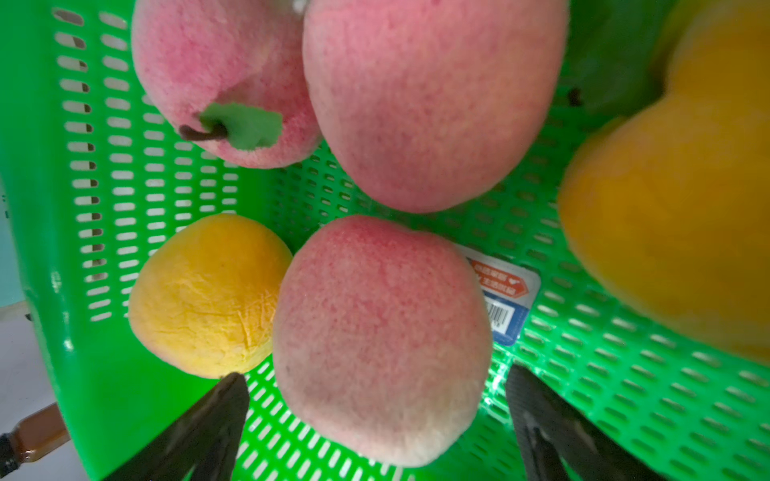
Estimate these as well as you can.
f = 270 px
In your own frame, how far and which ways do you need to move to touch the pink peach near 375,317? Left by 0.0 in, up by 1.4 in and back by 0.3 in.
